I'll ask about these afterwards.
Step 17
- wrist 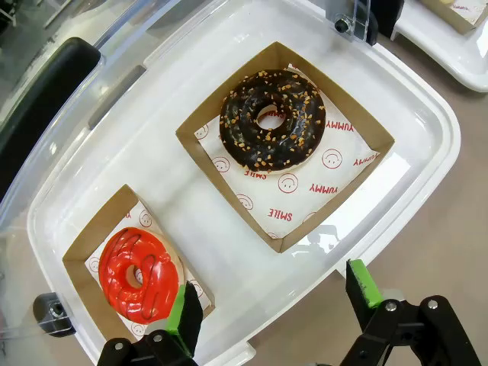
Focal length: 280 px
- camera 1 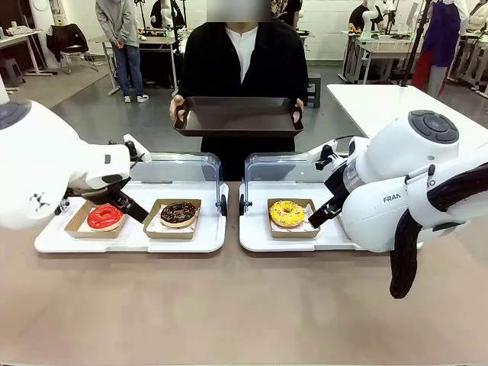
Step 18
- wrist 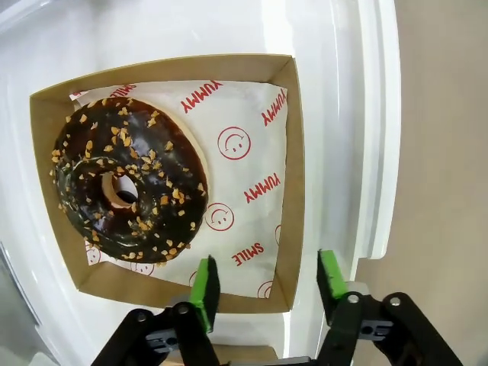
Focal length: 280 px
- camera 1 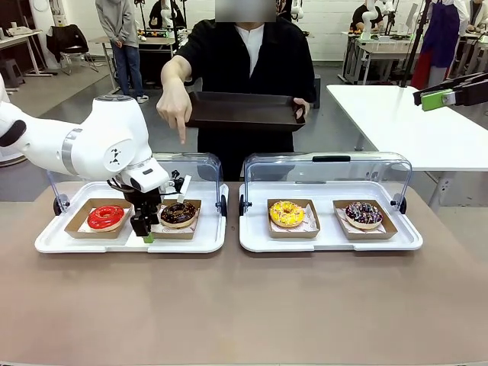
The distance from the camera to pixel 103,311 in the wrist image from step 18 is 20.0 cm.
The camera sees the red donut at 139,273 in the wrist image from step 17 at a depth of 24.4 cm.
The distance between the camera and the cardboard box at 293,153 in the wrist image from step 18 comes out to 13.1 cm.
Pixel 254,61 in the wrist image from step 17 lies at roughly 23.6 cm from the camera.
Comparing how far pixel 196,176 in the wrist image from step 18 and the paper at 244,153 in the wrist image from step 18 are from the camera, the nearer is pixel 196,176 in the wrist image from step 18.
